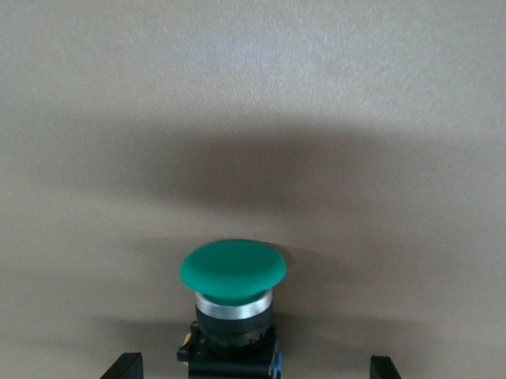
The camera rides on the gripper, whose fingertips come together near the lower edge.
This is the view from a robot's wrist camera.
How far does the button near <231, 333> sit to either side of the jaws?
left 0.9 cm
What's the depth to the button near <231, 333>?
about 13.8 cm
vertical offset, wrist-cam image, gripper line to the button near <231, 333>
up 2.4 cm
